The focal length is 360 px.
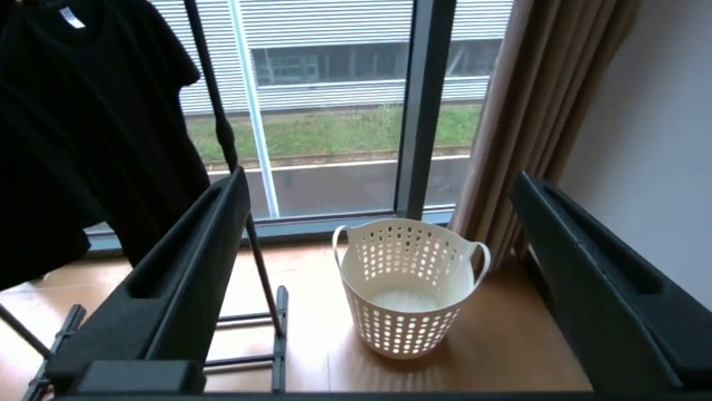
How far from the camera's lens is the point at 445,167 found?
161.0 cm

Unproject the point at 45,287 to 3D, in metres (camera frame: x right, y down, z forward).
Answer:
(-1.190, 0.332, 1.353)

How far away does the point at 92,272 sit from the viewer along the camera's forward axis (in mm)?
1420

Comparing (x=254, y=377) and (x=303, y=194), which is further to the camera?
(x=303, y=194)

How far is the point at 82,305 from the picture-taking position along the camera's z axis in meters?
1.309

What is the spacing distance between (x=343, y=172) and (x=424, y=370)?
833 millimetres

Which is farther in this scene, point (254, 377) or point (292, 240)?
point (292, 240)

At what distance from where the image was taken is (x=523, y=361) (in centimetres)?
115.7

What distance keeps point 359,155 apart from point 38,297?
1332 millimetres

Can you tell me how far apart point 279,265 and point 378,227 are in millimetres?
484

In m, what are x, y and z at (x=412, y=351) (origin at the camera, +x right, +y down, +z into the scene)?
(0.179, 0.476, 1.138)

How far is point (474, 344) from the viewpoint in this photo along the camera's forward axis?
120.2cm

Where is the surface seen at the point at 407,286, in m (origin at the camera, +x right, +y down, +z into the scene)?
(0.205, 0.337, 1.416)

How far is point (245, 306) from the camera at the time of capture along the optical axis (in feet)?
4.445

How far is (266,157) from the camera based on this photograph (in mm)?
1461

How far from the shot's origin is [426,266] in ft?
4.452

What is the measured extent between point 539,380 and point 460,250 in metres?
0.462

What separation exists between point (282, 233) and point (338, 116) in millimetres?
591

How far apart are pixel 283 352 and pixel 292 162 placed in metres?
0.727

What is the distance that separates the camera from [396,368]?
116.7cm
